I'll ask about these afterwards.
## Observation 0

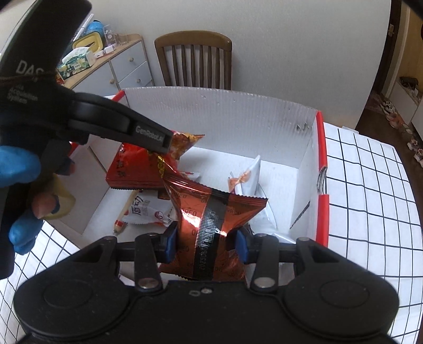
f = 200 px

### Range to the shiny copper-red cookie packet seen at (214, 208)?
The distance from the camera to the shiny copper-red cookie packet seen at (214, 208) is 11.8 cm.

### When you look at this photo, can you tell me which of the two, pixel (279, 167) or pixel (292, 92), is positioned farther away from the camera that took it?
As for pixel (279, 167) and pixel (292, 92), the farther away is pixel (292, 92).

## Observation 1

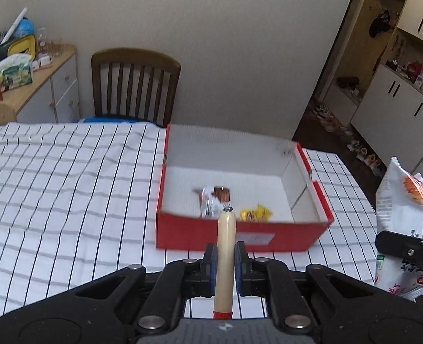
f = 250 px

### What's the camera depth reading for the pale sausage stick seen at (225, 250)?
The image puts the pale sausage stick seen at (225, 250) at a depth of 13.8 cm.

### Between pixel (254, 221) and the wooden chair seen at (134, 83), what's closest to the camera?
Between pixel (254, 221) and the wooden chair seen at (134, 83), the one more in the foreground is pixel (254, 221).

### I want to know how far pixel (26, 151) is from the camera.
From the lens, pixel (26, 151) is about 46.7 cm away.

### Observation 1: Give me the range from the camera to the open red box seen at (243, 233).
From the look of it, the open red box seen at (243, 233) is 34.9 cm from the camera.

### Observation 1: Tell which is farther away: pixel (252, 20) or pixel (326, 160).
Comparing pixel (252, 20) with pixel (326, 160), the object at greater depth is pixel (252, 20).

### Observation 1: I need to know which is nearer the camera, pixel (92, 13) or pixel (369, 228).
Comparing pixel (92, 13) with pixel (369, 228), the nearer to the camera is pixel (369, 228).

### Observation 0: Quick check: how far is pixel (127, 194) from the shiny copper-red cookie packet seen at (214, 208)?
As the crow flies, pixel (127, 194) to the shiny copper-red cookie packet seen at (214, 208) is 19.2 cm.

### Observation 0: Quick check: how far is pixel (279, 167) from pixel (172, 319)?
The segment joining pixel (279, 167) and pixel (172, 319) has a length of 26.0 cm.

